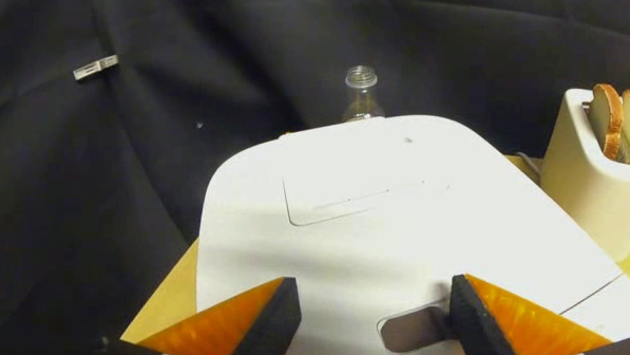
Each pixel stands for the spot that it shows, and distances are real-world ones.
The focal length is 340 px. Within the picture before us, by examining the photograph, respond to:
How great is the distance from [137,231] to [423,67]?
0.77 m

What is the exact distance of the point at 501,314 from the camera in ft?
0.35

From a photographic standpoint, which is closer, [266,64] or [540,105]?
[540,105]

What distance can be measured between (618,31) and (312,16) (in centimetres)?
53.8

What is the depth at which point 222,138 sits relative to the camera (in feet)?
2.48

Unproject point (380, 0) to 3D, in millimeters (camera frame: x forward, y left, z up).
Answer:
(460, -95, 318)

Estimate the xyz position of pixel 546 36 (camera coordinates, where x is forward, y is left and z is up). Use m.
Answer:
(0.402, -0.364, 0.253)

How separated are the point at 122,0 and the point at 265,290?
0.73m

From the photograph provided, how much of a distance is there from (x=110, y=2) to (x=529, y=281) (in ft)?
2.74

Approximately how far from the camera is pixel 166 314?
0.36 m

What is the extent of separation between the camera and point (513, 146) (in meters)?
0.56

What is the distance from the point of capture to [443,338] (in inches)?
5.54

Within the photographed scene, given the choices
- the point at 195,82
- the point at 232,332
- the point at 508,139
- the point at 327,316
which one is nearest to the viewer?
the point at 232,332

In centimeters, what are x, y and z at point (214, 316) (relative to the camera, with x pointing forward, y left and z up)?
(12.2, 4.2, -6.4)

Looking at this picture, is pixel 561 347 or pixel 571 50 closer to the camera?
pixel 561 347

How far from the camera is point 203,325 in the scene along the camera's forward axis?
0.374 feet

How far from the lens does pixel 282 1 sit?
1.652ft

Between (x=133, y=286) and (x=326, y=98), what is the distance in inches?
28.44

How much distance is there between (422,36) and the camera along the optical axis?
1.574ft

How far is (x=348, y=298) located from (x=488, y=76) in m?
0.49

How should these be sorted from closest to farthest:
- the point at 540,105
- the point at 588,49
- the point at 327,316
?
the point at 327,316
the point at 588,49
the point at 540,105

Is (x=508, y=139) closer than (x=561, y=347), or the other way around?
(x=561, y=347)

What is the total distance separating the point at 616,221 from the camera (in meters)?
0.26
